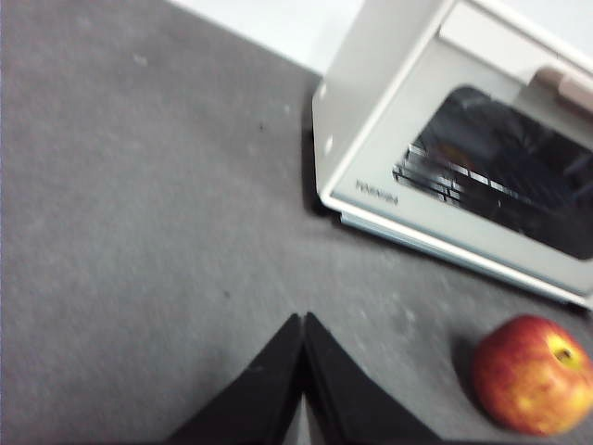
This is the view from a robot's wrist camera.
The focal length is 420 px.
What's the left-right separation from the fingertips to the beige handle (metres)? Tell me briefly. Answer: My estimate is 0.165 meters to the right.
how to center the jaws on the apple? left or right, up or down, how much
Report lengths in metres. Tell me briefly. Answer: 0.142 meters to the right and 0.108 meters down, roughly.
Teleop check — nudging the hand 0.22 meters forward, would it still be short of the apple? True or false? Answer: false
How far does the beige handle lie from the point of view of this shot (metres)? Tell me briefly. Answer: It's roughly 0.264 meters from the lens.
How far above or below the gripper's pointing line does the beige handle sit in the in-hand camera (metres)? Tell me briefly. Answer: 0.057 meters up.
